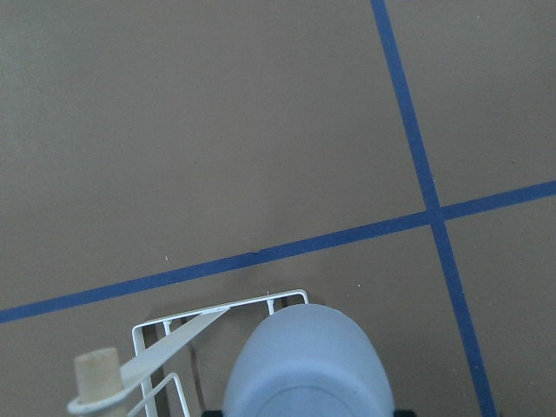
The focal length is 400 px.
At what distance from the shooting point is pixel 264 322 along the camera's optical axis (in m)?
0.187

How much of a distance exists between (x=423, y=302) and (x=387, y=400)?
0.469 ft

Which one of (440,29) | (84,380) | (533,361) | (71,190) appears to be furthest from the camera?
(71,190)

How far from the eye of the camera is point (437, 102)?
29.7 centimetres

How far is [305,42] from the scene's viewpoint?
311mm

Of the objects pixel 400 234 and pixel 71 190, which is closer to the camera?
pixel 400 234

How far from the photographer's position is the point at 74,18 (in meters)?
0.335

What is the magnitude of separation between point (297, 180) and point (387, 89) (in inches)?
3.76

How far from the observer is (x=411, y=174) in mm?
296

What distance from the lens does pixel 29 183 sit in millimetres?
331

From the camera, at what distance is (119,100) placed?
0.326 m

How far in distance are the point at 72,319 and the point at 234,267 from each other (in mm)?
138

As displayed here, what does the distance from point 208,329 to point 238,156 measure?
134mm

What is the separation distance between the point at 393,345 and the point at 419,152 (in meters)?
0.142

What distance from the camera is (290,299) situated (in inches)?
11.74

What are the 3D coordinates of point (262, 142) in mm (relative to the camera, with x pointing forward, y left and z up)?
(310, 12, 52)

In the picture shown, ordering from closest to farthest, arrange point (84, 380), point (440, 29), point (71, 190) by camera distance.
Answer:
point (84, 380) → point (440, 29) → point (71, 190)

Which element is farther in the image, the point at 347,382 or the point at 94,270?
the point at 94,270

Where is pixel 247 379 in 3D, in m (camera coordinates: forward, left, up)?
(0.153, 0.012, -0.064)

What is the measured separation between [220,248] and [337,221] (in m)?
0.091

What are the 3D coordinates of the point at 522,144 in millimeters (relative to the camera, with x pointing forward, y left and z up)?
(289, -175, 47)

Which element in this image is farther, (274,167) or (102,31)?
(102,31)

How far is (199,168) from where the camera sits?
0.315 m
